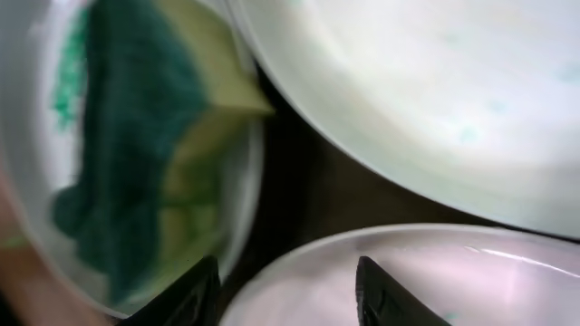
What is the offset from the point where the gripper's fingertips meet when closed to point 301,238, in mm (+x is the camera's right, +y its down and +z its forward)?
(6, -5, 21)

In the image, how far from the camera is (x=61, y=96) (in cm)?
16.9

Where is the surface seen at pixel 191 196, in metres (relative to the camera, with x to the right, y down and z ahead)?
(-0.036, 0.013, 0.111)

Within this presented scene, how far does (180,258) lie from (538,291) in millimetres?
115

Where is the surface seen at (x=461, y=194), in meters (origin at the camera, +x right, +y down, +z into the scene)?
(0.045, 0.008, 0.076)

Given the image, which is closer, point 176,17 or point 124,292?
point 176,17

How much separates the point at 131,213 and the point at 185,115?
0.049 m

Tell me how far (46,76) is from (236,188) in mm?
147

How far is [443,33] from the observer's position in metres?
0.080

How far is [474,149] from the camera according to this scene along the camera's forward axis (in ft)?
0.265

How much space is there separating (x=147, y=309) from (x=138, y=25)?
0.073 m

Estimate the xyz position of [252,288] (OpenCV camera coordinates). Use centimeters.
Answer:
(-1.4, 5.2, 12.0)

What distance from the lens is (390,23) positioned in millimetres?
86

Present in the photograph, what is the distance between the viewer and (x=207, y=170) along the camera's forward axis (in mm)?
108

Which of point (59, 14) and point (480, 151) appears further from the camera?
point (59, 14)

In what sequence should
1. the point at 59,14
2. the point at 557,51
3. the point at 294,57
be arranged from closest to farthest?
1. the point at 557,51
2. the point at 294,57
3. the point at 59,14

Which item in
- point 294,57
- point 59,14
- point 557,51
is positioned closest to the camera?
point 557,51

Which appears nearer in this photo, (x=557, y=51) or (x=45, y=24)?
(x=557, y=51)

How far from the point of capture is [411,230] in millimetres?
95

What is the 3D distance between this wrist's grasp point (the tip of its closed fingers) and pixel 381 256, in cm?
3.3

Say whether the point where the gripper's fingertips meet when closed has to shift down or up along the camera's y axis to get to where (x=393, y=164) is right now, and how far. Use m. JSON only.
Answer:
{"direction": "up", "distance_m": 0.034}

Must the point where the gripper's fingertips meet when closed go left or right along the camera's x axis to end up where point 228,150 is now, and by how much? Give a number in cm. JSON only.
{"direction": "left", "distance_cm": 2.1}

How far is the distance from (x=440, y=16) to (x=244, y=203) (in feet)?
0.288

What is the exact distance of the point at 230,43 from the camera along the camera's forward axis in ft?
0.296

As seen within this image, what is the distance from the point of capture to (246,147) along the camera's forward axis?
10.5cm

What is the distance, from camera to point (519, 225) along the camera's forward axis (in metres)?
0.070

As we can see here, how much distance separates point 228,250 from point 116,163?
2.06 inches
